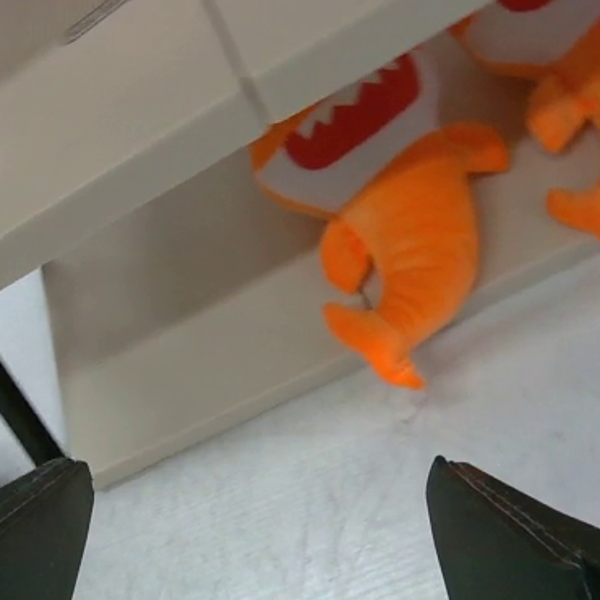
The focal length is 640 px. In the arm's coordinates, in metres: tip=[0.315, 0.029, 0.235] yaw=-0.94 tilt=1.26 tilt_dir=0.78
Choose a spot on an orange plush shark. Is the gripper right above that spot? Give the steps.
Orange plush shark: pixel (368, 161)
Going straight down, the gripper lands at: (435, 558)
Offset right in the image ~ 0.000 m
Offset up in the image ~ 0.199 m
Image right, in the arm's axes = (cos(yaw), sin(yaw)) = (cos(-0.94), sin(-0.94)) = (0.590, -0.808)
Image up, in the arm's axes = (-sin(yaw), cos(yaw)) = (0.808, 0.590)
Move = offset right * image right + offset up * image up = 0.000 * (0.590, -0.808) + 0.199 * (0.808, 0.590) = (0.161, 0.117) m
Goal = tip + move = (0.315, 0.029) + (0.161, 0.117) = (0.476, 0.146) m
Length of the move = sqrt(0.161**2 + 0.117**2) = 0.199 m
Lined up (within 0.02 m)? 0.199 >= 0.02, so no
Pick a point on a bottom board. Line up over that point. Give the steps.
Bottom board: pixel (185, 313)
Going straight down, the gripper lands at: (435, 558)
Offset right in the image ~ -0.151 m
Offset up in the image ~ 0.170 m
Image right, in the arm's axes = (cos(yaw), sin(yaw)) = (cos(-0.94), sin(-0.94)) = (0.590, -0.808)
Image up, in the arm's axes = (-sin(yaw), cos(yaw)) = (0.808, 0.590)
Move = offset right * image right + offset up * image up = -0.151 * (0.590, -0.808) + 0.170 * (0.808, 0.590) = (0.048, 0.222) m
Goal = tip + move = (0.315, 0.029) + (0.048, 0.222) = (0.363, 0.251) m
Length of the move = sqrt(0.048**2 + 0.222**2) = 0.227 m
Lined up to begin with (within 0.02 m)? 0.227 >= 0.02, so no
